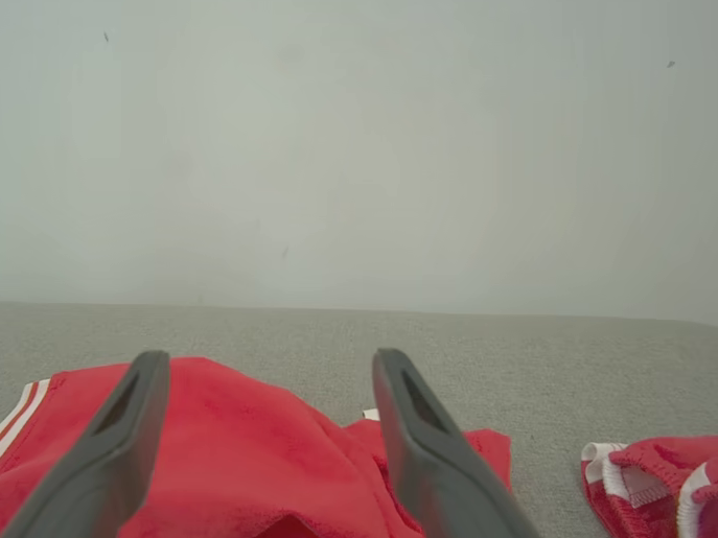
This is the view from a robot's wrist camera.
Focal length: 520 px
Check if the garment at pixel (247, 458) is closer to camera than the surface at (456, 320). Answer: yes
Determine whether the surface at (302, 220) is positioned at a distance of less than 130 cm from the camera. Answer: yes
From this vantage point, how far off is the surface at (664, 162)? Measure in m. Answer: 0.55
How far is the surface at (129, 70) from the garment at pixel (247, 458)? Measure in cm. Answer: 47
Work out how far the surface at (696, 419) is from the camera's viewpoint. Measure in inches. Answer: 13
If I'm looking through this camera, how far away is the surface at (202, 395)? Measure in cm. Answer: 25
